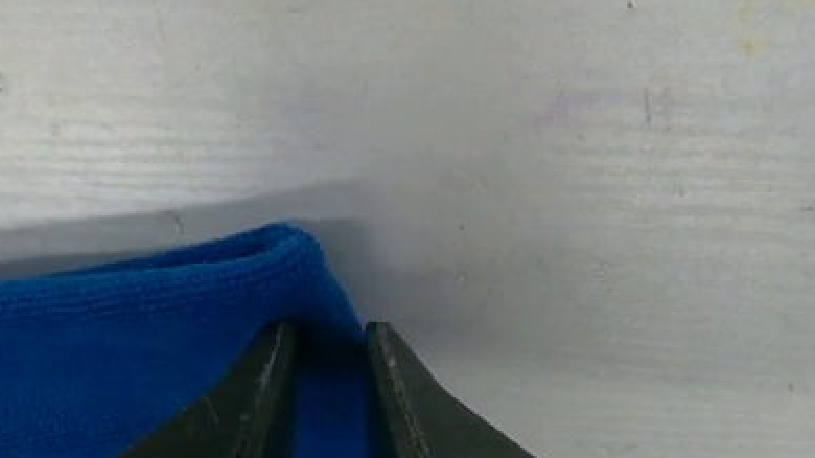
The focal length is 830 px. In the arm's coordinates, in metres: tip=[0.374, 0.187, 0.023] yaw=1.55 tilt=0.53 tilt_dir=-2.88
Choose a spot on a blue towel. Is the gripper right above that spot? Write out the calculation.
Blue towel: pixel (34, 375)
Going straight down, the gripper lands at: (334, 326)
Offset right in the image ≈ -0.065 m
Offset up in the image ≈ -0.018 m
Image right, in the arm's axes = (cos(yaw), sin(yaw)) = (cos(1.55), sin(1.55)) = (0.021, 1.000)
Image up, in the arm's axes = (-sin(yaw), cos(yaw)) = (-1.000, 0.021)
Move = offset right × image right + offset up × image up = -0.065 × (0.021, 1.000) + (-0.018) × (-1.000, 0.021) = (0.017, -0.065) m
New position = tip + move = (0.374, 0.187) + (0.017, -0.065) = (0.391, 0.122) m
Distance to move = √(0.017² + (-0.065)²) = 0.067 m
Lined up (within 0.02 m)? 0.067 ≥ 0.02, so no
